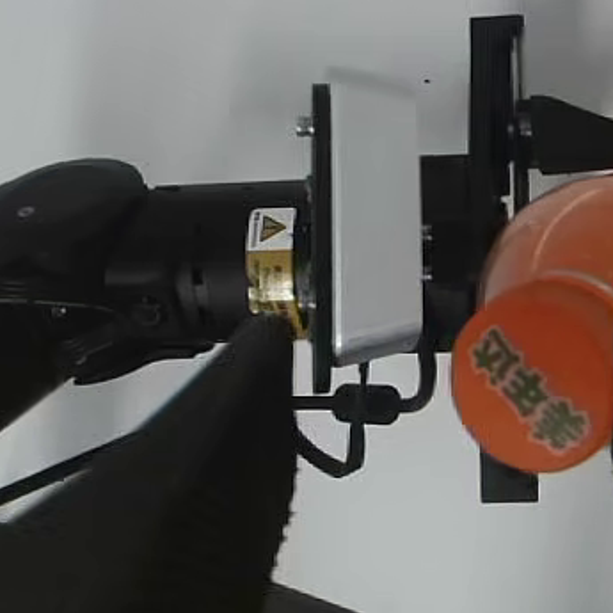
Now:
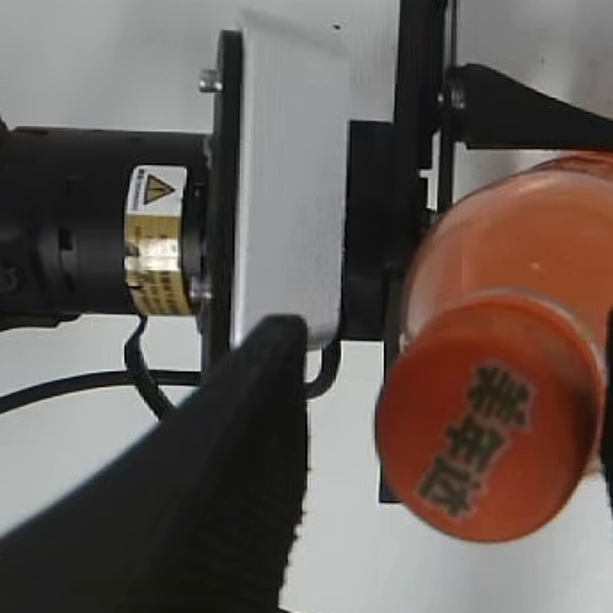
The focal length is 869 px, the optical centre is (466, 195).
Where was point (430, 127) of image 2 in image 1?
[505, 156]
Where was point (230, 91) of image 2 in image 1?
[322, 136]
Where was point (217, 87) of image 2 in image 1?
[310, 131]
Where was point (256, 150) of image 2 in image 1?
[344, 184]
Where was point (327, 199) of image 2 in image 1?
[406, 222]
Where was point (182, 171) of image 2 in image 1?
[291, 211]
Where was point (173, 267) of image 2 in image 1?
[287, 294]
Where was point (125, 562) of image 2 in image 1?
on the gripper
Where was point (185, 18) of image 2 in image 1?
[291, 81]
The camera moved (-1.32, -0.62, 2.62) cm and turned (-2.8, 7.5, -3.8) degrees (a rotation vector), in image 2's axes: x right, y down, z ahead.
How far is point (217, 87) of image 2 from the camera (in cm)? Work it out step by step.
Match in image 1: (310, 131)
Lens distortion: small
Corrected for the turn = (310, 131) rotated by (2.8, -7.5, 3.8) degrees = (194, 71)
Shift in x = 194 - 217 = -23 px
Pixels from centre = 194 - 466 = -272 px
Depth = (focal length · move right - pixels from centre · move ahead) / shift = (869 · (-1.32) - (-272) · 2.62) / (-23) = (-1147.08 - (-712.64)) / (-23) = -434.44 / (-23) = 18.9 cm
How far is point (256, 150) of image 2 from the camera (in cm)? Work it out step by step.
Match in image 1: (344, 184)
Lens distortion: small
Corrected for the turn = (344, 184) rotated by (2.8, -7.5, 3.8) degrees = (227, 128)
Shift in x = 227 - 256 = -29 px
Pixels from centre = 227 - 466 = -239 px
Depth = (focal length · move right - pixels from centre · move ahead) / shift = (869 · (-1.32) - (-239) · 2.62) / (-29) = (-1147.08 - (-626.18)) / (-29) = -520.9 / (-29) = 18.0 cm
